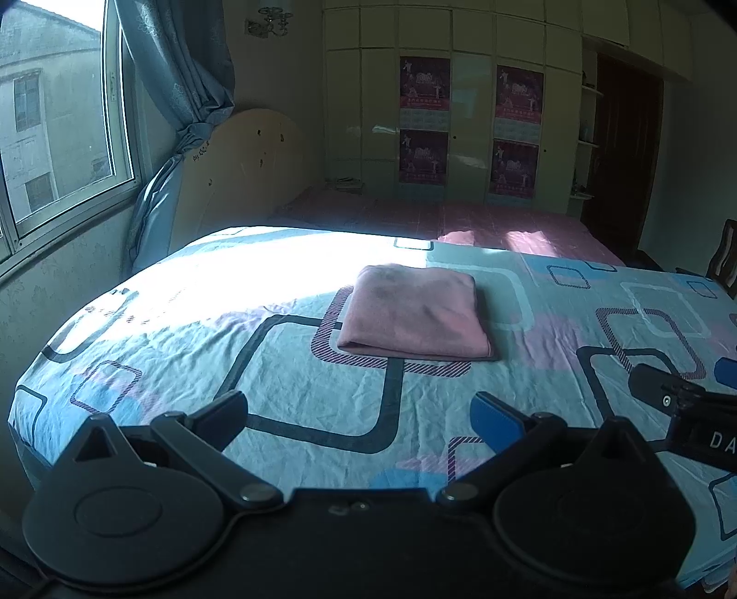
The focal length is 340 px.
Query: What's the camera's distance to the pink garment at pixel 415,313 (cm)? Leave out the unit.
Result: 55
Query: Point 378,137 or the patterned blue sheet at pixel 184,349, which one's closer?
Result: patterned blue sheet at pixel 184,349
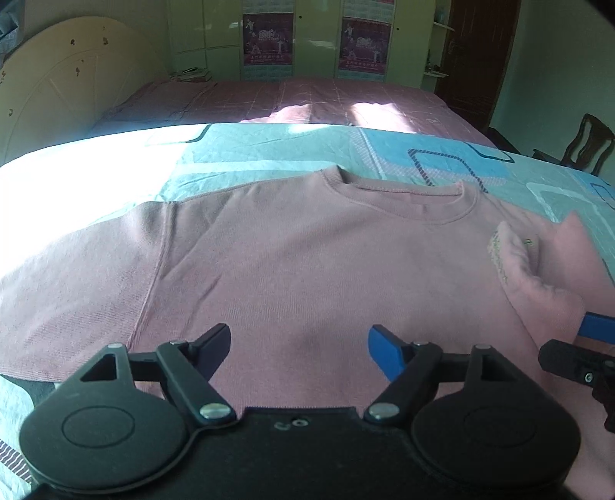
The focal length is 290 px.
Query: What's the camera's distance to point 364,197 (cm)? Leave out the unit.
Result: 30
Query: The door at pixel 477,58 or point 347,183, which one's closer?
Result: point 347,183
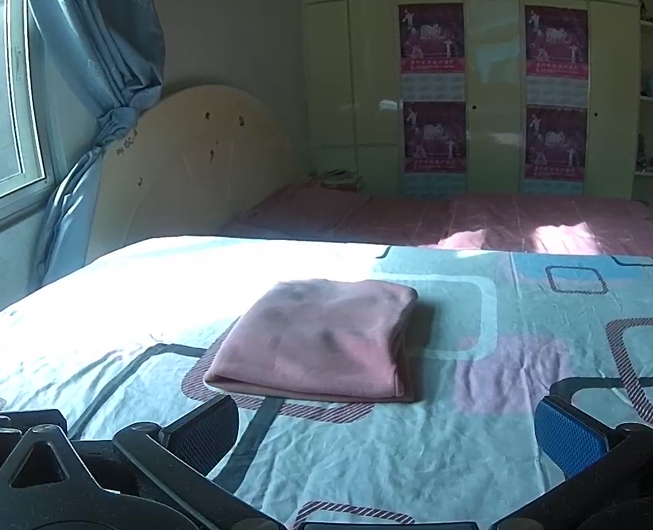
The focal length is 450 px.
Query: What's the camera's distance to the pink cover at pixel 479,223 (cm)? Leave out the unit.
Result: 170
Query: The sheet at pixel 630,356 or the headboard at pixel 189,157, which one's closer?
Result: sheet
